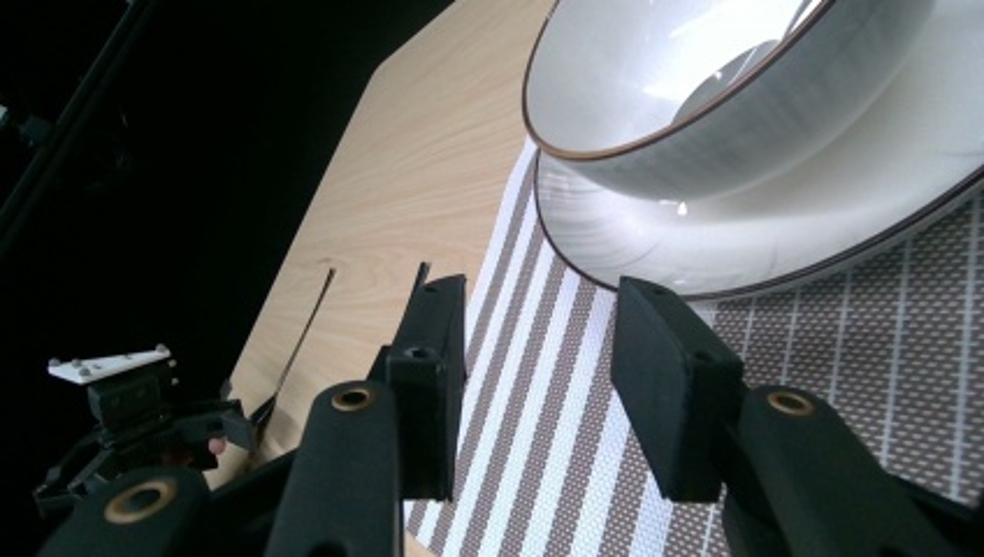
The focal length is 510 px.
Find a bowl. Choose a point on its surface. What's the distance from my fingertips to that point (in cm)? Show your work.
Where the fingertips would meet: pixel (531, 307), depth ≈ 11.2 cm
Bowl: pixel (688, 93), depth ≈ 19.1 cm
Forward = object depth - fingertip depth = 19.1 - 11.2 = 7.9 cm
Right of the fingertips ≈ 6.6 cm
Down from the fingertips ≈ -7.6 cm
Total distance = sqrt(forward^2 + right^2 + down^2) = sqrt(7.9^2 + 6.6^2 + (-7.6)^2) = 12.8 cm
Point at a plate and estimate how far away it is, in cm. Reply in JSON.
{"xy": [750, 242], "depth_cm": 16.2}
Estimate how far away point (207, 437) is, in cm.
41.9
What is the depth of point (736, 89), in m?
0.106
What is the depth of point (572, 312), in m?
0.223
